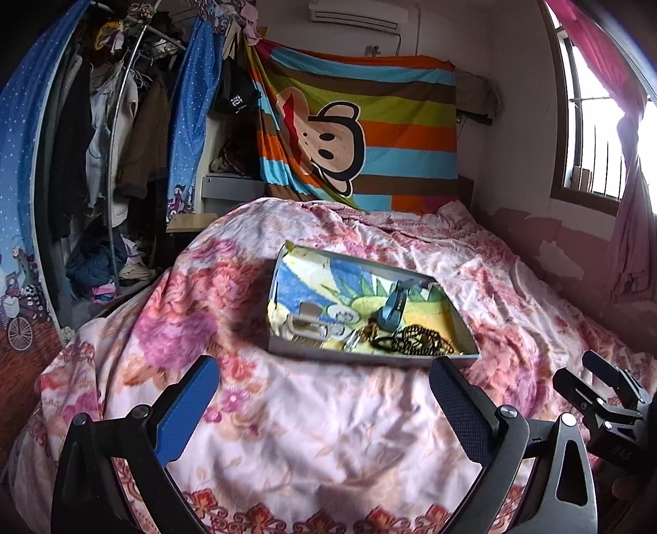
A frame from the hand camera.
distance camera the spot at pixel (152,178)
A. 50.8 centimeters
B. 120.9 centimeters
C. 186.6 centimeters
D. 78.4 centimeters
D
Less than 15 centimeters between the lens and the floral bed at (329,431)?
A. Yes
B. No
B
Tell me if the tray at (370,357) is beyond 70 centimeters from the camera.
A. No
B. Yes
A
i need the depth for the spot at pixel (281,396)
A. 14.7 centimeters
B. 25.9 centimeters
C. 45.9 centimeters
B
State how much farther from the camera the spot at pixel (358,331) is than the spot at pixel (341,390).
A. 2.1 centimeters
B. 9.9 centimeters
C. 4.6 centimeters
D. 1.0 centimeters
B
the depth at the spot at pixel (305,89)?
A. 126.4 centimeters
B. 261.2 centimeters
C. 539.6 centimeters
A
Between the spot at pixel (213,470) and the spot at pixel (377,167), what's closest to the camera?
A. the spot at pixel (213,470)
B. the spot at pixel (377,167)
A
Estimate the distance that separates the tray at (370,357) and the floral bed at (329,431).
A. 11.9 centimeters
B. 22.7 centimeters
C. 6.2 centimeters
A
